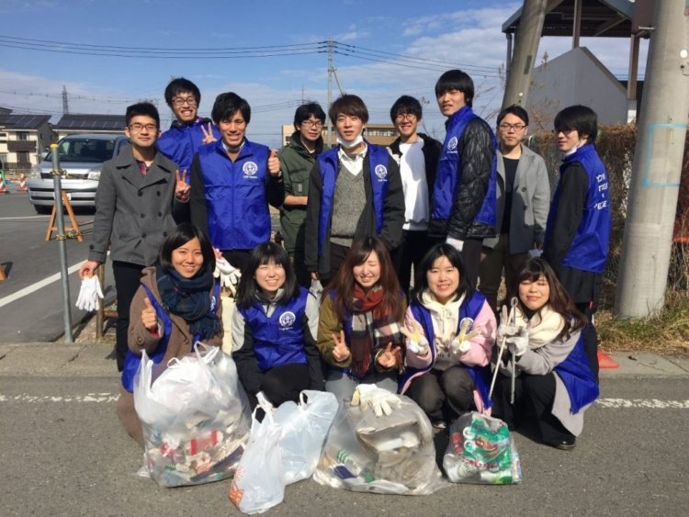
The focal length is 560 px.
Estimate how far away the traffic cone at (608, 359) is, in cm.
405.9
